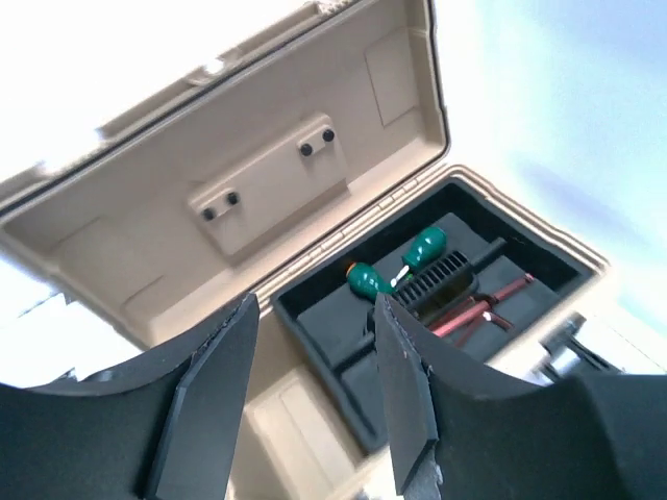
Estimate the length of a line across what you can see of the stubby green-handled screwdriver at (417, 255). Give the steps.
True size ≈ 8.9 cm
Endpoints: (389, 284), (442, 231)
Size in pixels = √((442 - 389)² + (284 - 231)²) = 75 px
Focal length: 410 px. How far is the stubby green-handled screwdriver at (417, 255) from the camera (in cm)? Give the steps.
Distance from the camera = focal length × true size / size in pixels = 410 × 8.9 / 75 = 48.7 cm
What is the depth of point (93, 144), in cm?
31.8
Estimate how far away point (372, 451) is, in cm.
35.5
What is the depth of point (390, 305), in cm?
13.0
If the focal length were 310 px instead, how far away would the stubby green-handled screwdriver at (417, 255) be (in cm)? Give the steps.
Distance from the camera = focal length × true size / size in pixels = 310 × 8.9 / 75 = 36.8 cm
